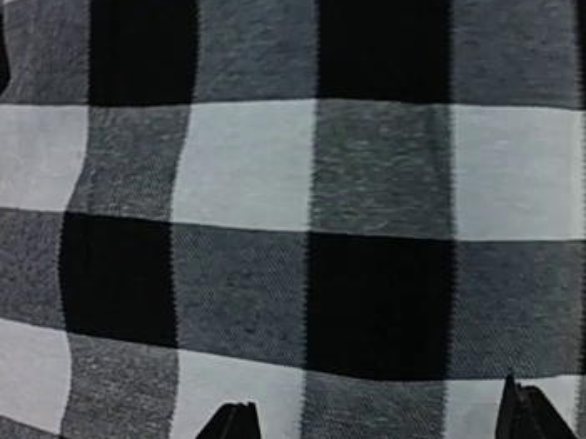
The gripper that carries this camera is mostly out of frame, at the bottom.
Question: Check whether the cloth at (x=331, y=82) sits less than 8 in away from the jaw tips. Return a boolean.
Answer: True

